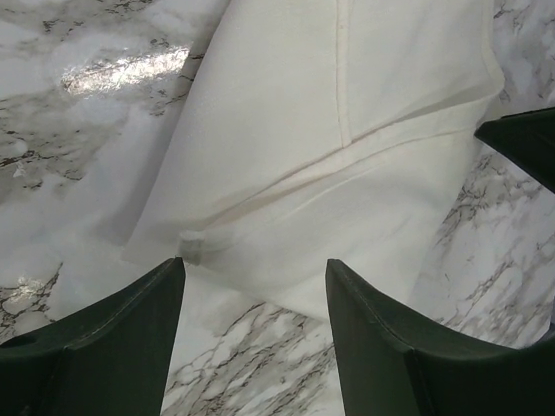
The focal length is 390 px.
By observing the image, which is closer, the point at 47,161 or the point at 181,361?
the point at 47,161

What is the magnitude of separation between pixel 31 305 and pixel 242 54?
0.149 meters

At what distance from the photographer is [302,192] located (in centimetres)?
22.4

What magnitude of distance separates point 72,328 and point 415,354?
68 mm

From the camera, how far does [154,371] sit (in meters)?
0.108

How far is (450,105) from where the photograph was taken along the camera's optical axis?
30.9 cm

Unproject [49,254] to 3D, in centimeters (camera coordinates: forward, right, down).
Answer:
(16.7, -10.0, 2.0)

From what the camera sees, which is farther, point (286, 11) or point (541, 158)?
point (541, 158)

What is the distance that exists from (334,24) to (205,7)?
78mm

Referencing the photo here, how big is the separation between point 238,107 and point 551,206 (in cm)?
48.5

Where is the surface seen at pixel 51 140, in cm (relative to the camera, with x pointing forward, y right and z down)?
(15.8, -9.3, -2.8)

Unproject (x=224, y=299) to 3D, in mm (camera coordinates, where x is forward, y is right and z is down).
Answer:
(230, -31, 54)

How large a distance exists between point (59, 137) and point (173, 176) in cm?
4.9

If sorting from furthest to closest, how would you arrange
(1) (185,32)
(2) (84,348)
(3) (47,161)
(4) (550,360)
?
(1) (185,32)
(3) (47,161)
(2) (84,348)
(4) (550,360)

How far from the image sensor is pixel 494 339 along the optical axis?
50.2cm

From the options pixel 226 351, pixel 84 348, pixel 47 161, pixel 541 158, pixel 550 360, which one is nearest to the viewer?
pixel 550 360

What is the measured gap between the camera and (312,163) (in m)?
0.238

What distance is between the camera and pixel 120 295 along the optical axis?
10.3 cm

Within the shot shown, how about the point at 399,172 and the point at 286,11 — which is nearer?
the point at 286,11

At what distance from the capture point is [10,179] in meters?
0.153

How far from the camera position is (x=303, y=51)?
214 mm

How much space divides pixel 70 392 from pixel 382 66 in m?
0.250

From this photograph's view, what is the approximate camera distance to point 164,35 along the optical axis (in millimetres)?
175
